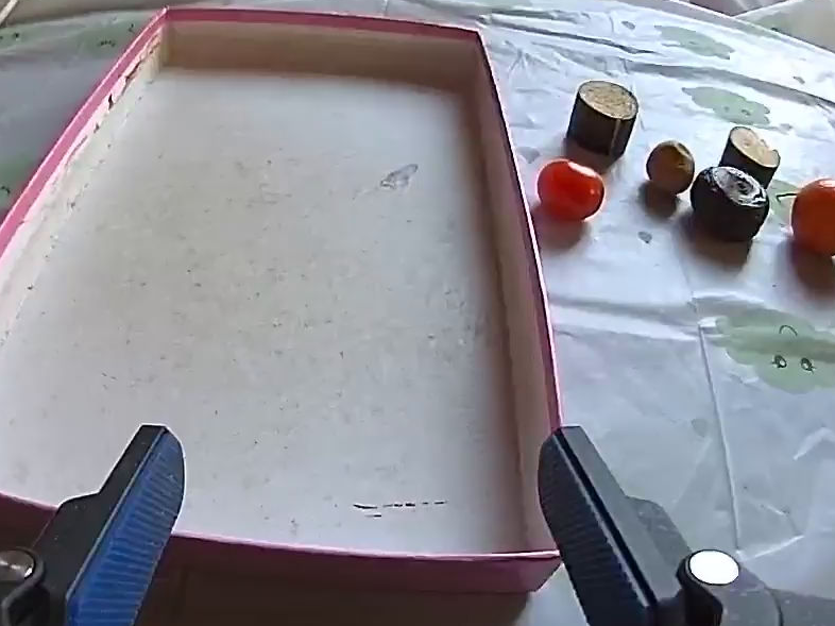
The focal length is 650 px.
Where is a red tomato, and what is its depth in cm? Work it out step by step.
Location: (571, 191)
Edge pixels: (536, 179), (603, 202)
Apparent size = sqrt((603 - 536)^2 + (202 - 179)^2) = 71 px
Real size: about 3.2 cm
Depth = focal length * real size / apparent size = 650 * 3.2 / 71 = 29.3 cm
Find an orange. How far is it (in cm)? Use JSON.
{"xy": [824, 210], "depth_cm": 26.2}
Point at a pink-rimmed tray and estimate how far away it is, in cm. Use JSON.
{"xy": [269, 249], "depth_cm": 25.4}
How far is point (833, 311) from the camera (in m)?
0.25
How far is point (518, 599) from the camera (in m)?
0.16
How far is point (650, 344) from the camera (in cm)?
23.3
